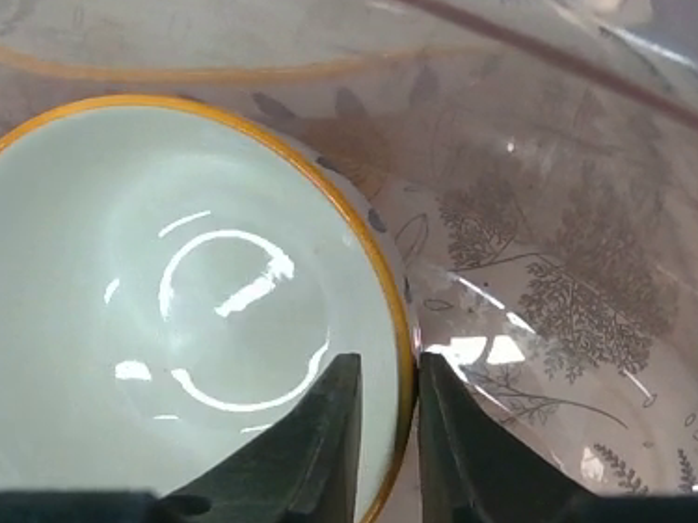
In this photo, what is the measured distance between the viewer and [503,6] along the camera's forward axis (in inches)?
8.13

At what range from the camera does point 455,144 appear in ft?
0.70

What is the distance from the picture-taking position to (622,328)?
22.1cm

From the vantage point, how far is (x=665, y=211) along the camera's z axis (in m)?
0.22

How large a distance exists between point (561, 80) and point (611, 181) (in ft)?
0.11

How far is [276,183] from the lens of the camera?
0.16m

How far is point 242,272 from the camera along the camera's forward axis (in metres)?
0.17

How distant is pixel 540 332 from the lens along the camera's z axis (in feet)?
0.73

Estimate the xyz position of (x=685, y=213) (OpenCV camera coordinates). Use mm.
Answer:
(103, -15, 216)

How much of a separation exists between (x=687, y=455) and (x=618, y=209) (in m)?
0.08

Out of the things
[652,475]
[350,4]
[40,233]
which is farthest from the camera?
[652,475]

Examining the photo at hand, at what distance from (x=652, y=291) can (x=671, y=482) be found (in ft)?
0.21

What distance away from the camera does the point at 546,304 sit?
8.67 inches

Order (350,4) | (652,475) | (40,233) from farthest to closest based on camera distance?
(652,475)
(350,4)
(40,233)

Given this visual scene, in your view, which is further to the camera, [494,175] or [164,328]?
[494,175]

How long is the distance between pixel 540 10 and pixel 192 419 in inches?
5.75

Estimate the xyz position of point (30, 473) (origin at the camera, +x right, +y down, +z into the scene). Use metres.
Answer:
(-0.072, 0.048, 0.169)

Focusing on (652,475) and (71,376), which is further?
(652,475)

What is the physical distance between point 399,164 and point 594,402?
9.7 centimetres

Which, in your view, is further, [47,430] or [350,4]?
[350,4]

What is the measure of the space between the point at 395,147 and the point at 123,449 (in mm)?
109

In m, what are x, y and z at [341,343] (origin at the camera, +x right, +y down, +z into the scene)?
(-0.001, 0.019, 0.169)

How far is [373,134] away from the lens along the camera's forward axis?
213 millimetres
